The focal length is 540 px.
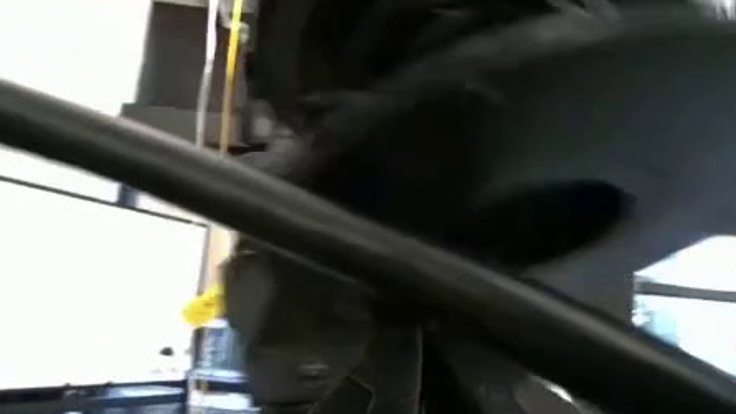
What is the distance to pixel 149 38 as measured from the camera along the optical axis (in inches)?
136.08

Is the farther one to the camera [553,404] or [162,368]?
[162,368]

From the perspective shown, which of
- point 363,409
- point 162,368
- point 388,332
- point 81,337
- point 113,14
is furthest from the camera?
point 113,14

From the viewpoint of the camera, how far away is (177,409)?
9.335 ft

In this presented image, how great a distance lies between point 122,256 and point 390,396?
284.3cm

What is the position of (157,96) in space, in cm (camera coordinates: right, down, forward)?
(-131.7, -68.7, 336.9)

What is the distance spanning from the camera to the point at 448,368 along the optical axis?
0.077 metres

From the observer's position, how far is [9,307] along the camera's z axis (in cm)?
219.3

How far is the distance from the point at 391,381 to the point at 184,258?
3.041 metres

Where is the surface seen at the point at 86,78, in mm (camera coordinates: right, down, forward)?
(-1635, -744, 3125)

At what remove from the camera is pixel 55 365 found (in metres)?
2.351

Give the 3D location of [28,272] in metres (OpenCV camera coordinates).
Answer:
(-1.461, 0.285, 2.265)

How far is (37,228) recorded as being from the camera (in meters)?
2.295

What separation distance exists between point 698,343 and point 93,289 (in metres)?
3.516

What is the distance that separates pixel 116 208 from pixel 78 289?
42.3 centimetres

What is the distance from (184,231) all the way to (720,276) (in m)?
3.310

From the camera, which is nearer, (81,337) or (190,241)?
(81,337)

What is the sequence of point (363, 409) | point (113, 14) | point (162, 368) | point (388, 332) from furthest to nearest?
point (113, 14) → point (162, 368) → point (388, 332) → point (363, 409)

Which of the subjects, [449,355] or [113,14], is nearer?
[449,355]

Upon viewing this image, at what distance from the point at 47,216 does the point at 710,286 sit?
3.770 metres

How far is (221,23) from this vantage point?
3.374 metres

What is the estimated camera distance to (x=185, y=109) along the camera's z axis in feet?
10.986

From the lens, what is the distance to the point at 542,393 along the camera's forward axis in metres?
0.067
